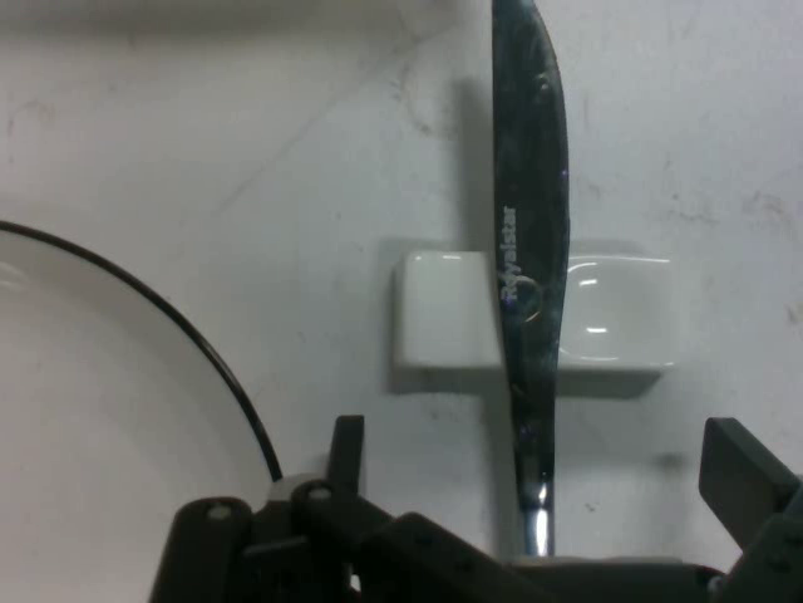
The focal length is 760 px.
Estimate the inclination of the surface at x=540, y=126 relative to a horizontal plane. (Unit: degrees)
12
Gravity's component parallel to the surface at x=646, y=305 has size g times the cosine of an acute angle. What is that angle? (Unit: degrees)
84
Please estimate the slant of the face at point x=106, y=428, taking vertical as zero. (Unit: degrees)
90
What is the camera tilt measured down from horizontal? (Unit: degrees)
83
